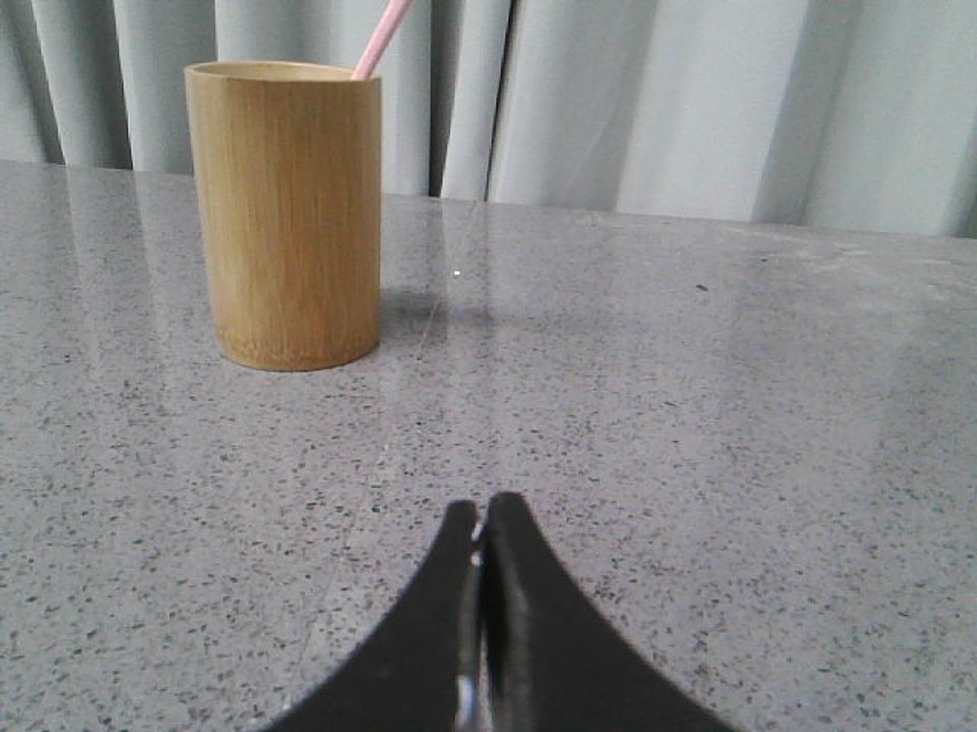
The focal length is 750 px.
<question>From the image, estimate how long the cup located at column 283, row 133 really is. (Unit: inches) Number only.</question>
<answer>5.8</answer>
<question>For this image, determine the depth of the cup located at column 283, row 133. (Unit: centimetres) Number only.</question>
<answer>30.2</answer>
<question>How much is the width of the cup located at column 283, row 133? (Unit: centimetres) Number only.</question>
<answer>7.6</answer>
